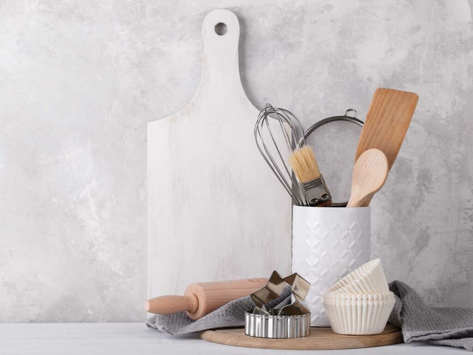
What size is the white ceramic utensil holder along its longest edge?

14.9 centimeters

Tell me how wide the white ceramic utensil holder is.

9.8 centimeters

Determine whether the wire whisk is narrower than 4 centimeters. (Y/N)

N

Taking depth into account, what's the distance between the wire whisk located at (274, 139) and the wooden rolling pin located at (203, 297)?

26.4 centimeters

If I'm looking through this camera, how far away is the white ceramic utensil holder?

104.4 centimeters

